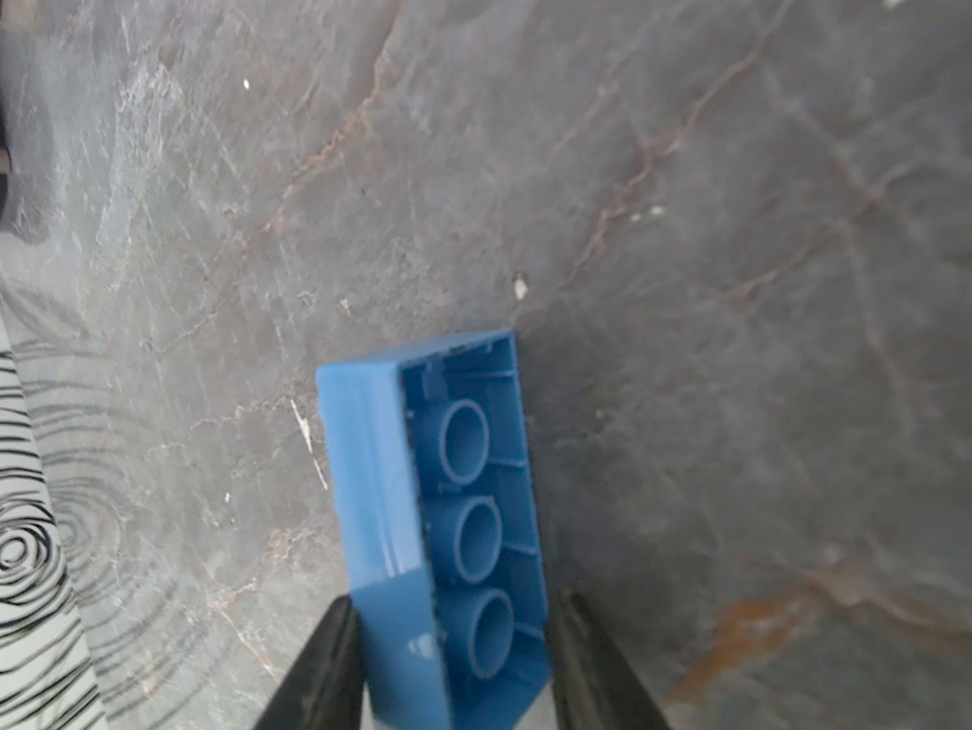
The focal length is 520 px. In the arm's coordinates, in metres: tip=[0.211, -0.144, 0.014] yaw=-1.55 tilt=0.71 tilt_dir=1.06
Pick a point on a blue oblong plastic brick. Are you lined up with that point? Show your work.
Blue oblong plastic brick: at (436, 506)
Spot straight below the gripper: (451, 624)
Gap right in the picture ≈ 0.003 m
Gap up in the picture ≈ 0.025 m
Picture right, in the arm's axes = (cos(yaw), sin(yaw)) = (cos(-1.55), sin(-1.55)) = (0.021, -1.000)
Picture up, in the arm's axes = (-sin(yaw), cos(yaw)) = (1.000, 0.021)
Move = gap right × picture right + gap up × picture up = 0.003 × (0.021, -1.000) + 0.025 × (1.000, 0.021) = (0.025, -0.002) m
New position = tip + move = (0.211, -0.144) + (0.025, -0.002) = (0.236, -0.146) m
Length of the move = √(0.025² + (-0.002)²) = 0.025 m
Lined up (within 0.02 m)? 0.025 ≥ 0.02, so no
